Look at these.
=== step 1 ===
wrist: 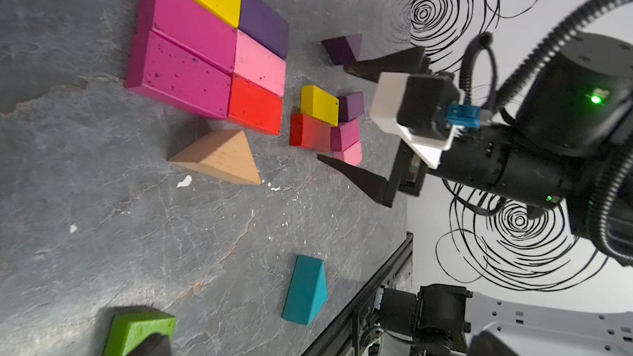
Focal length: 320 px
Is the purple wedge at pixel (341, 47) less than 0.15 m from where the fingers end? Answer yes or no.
no
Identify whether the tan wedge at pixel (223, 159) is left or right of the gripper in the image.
left
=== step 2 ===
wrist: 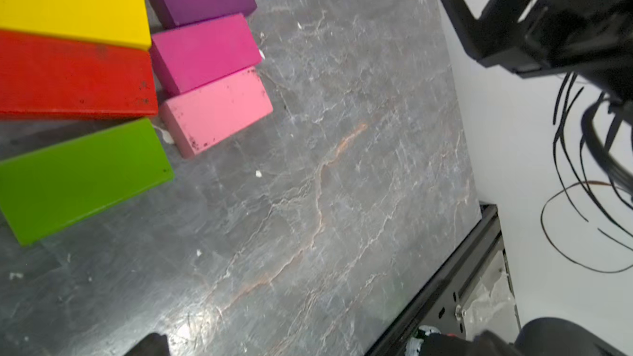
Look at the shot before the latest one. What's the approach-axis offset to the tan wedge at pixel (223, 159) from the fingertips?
approximately 0.110 m
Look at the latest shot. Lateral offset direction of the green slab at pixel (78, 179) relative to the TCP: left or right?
left
